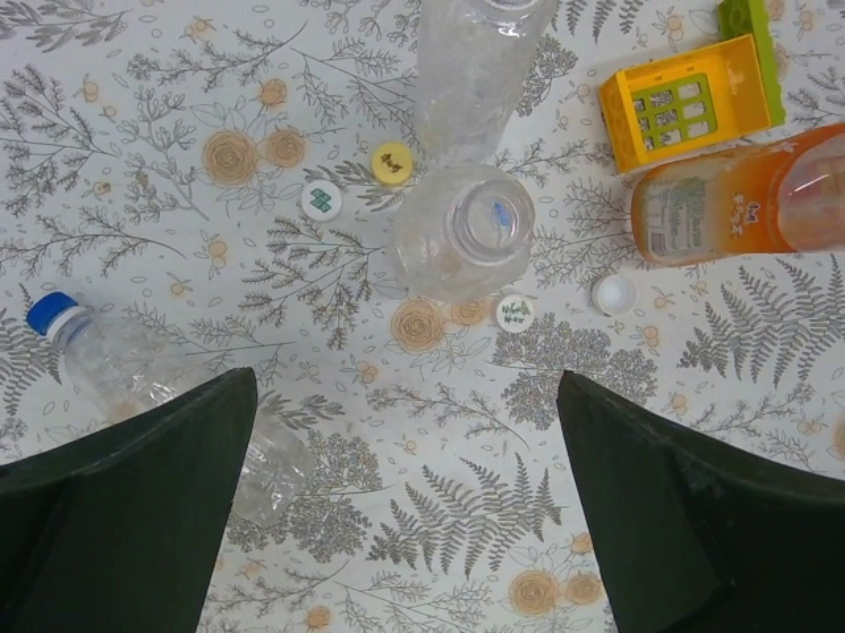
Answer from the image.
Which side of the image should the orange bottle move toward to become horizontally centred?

Left

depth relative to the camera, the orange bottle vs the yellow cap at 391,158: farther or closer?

Closer

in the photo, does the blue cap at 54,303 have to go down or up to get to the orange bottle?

Up

